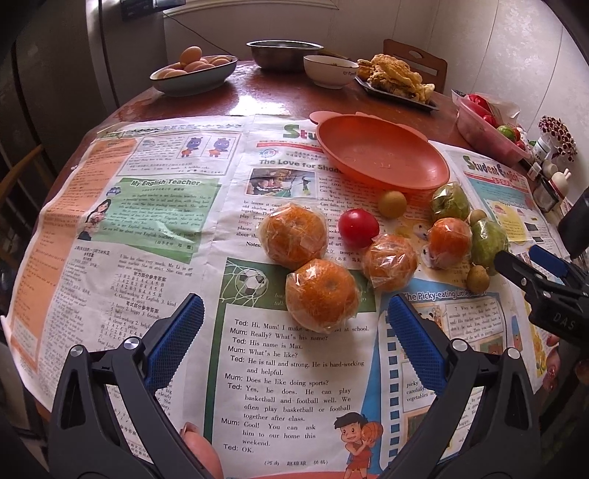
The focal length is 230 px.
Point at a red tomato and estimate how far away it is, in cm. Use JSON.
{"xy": [358, 227], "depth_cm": 15.2}
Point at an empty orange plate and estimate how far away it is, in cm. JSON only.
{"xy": [383, 152], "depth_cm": 24.7}
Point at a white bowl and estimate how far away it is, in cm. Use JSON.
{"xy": [330, 70], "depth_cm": 33.6}
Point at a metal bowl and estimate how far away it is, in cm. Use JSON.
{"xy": [284, 53], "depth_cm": 37.8}
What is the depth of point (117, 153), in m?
0.22
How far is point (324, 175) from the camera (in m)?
0.21
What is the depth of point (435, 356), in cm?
6.0
